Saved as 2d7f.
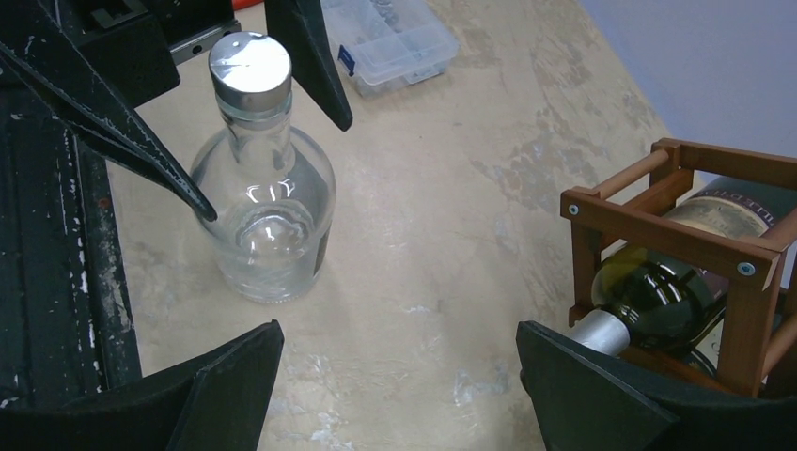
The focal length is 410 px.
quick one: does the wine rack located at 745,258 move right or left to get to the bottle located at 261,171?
left
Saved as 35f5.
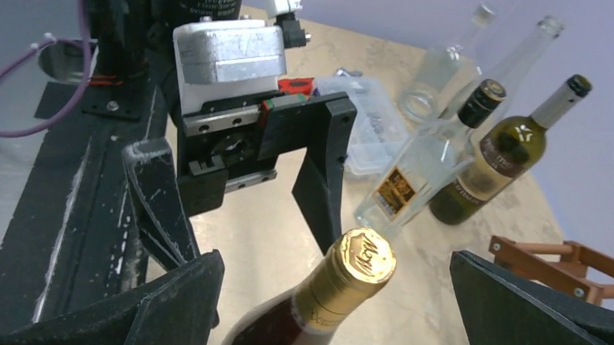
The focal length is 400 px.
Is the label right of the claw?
Yes.
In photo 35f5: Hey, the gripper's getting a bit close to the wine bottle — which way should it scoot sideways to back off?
left
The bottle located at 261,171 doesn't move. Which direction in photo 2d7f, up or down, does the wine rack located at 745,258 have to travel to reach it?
up
